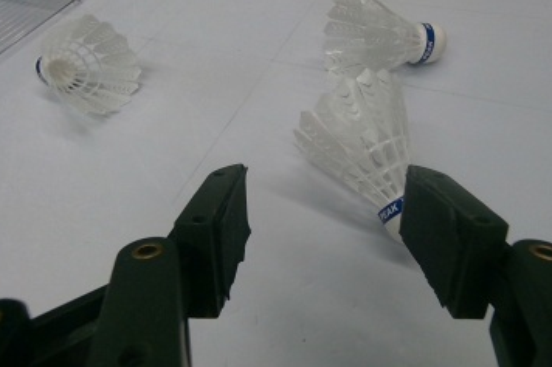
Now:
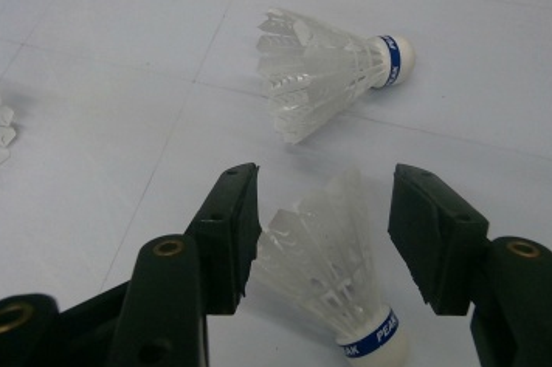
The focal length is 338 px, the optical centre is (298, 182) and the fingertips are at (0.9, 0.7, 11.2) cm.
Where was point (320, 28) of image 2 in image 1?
[375, 14]
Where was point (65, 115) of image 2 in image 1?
[175, 78]
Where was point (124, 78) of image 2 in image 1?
[220, 58]
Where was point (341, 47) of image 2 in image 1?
[390, 30]
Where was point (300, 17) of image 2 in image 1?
[360, 5]
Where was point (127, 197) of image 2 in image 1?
[214, 127]
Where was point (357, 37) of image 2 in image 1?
[404, 20]
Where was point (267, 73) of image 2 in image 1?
[329, 53]
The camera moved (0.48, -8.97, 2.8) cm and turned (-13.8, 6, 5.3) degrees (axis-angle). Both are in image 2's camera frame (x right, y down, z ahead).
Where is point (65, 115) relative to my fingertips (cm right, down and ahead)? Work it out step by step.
In image 1: (175, 78)
Lens distortion: small
Corrected for the turn = (175, 78) rotated by (13.8, -6, -5.3) degrees = (101, -12)
Shift in y = -12 − 115 = -127 px
Pixels from centre = -12 − 182 = -194 px
Depth = (focal length × move down − pixels from centre × move ahead) ÷ shift = (338 × (-8.97) − (-194) × 2.8) ÷ (-127) = (-3031.86 − (-543.2)) ÷ (-127) = -2488.66 ÷ (-127) = 19.6 cm
Right of the camera = (x − centre x) × depth ÷ focal length = (65 − 298) × 19.6 ÷ 338 = -13.5 cm
Down from the camera = (y − centre y) × depth ÷ focal length = (115 − 182) × 19.6 ÷ 338 = -3.9 cm
From the fingertips = (right, down, depth) − fingertips = (-13.5, -3.9, 19.6) − (0.9, 0.7, 11.2) = (-14.4, -4.6, 8.4) cm
Between the fingers? no
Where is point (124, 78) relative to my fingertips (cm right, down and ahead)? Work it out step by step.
In image 1: (220, 58)
Lens distortion: small
Corrected for the turn = (220, 58) rotated by (13.8, -6, -5.3) degrees = (151, -41)
Shift in y = -41 − 78 = -119 px
Pixels from centre = -41 − 182 = -223 px
Depth = (focal length × move down − pixels from centre × move ahead) ÷ shift = (338 × (-8.97) − (-223) × 2.8) ÷ (-119) = (-3031.86 − (-624.4)) ÷ (-119) = -2407.46 ÷ (-119) = 20.2 cm
Right of the camera = (x − centre x) × depth ÷ focal length = (124 − 298) × 20.2 ÷ 338 = -10.4 cm
Down from the camera = (y − centre y) × depth ÷ focal length = (78 − 182) × 20.2 ÷ 338 = -6.2 cm
From the fingertips = (right, down, depth) − fingertips = (-10.4, -6.2, 20.2) − (0.9, 0.7, 11.2) = (-11.3, -6.9, 9.0) cm
Between the fingers? no
